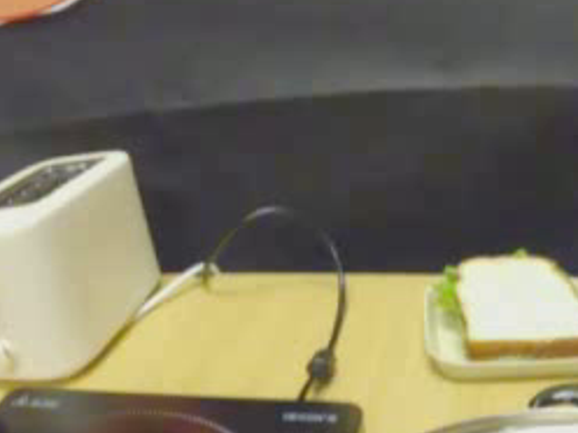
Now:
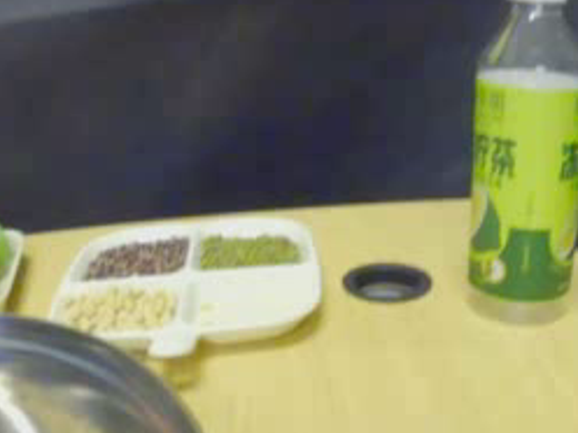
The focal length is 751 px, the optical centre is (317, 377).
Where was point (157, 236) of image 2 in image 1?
out of view
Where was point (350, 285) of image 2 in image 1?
out of view
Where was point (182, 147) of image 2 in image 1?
out of view
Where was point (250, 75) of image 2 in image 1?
out of view
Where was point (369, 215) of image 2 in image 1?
out of view
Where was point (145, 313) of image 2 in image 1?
out of view
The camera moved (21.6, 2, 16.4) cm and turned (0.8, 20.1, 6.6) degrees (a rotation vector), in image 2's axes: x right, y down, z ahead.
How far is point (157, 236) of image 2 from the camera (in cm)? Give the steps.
Match in image 1: out of view, so can't triangulate
Depth ≈ 50.9 cm
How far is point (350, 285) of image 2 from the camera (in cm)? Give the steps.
Match in image 1: out of view, so can't triangulate
Depth ≈ 45.1 cm
